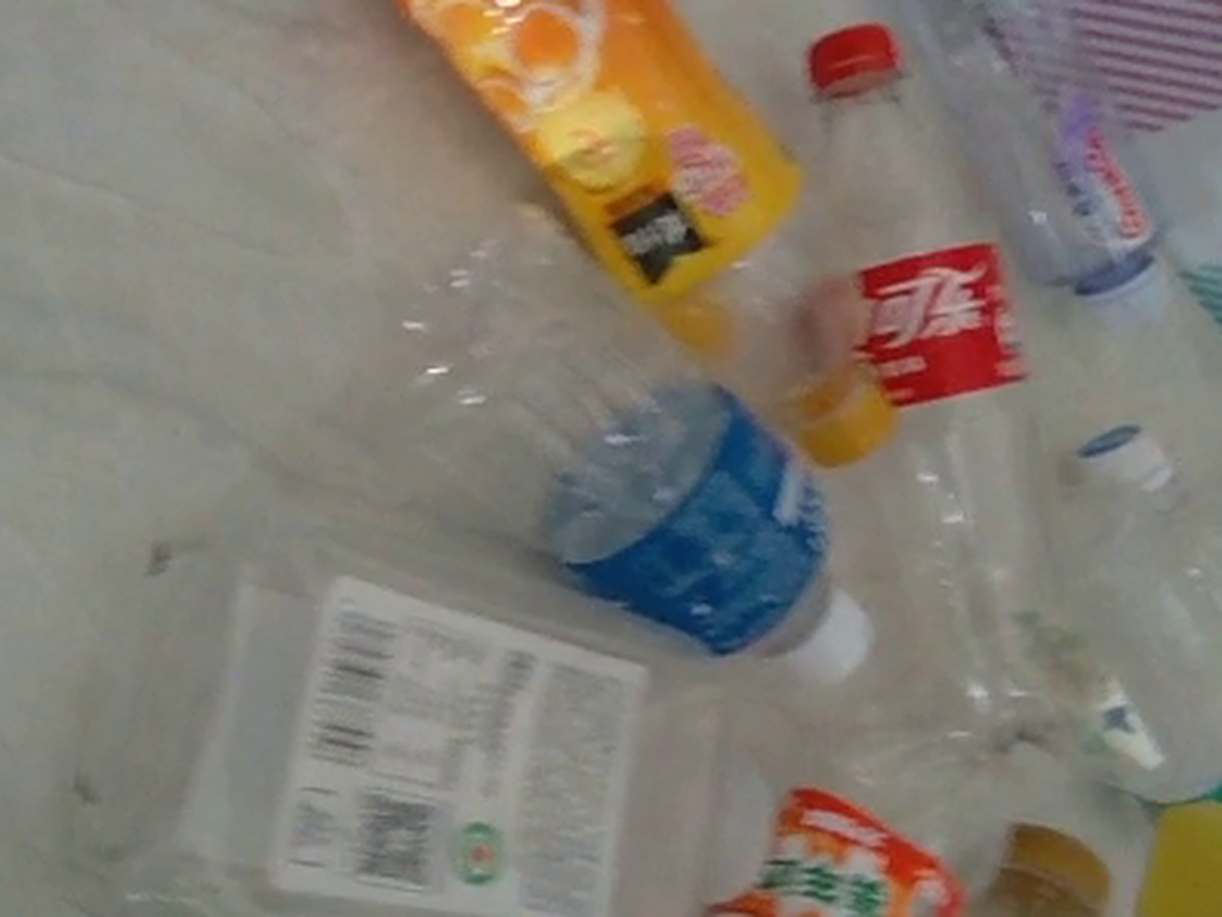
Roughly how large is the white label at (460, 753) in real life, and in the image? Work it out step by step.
Actual span ≈ 5.9 cm
Edges: (436, 908), (481, 619)
Span in the image = √((481 − 436)² + (908 − 619)²) = 292 px
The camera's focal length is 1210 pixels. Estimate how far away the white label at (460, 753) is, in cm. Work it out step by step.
Distance = focal length × actual span / span in the image = 1210 × 5.9 / 292 = 24.4 cm
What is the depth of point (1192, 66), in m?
0.51
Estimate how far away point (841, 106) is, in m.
0.41
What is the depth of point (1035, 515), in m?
0.38
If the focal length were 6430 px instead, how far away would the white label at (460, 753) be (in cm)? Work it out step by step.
Distance = focal length × actual span / span in the image = 6430 × 5.9 / 292 = 129.9 cm
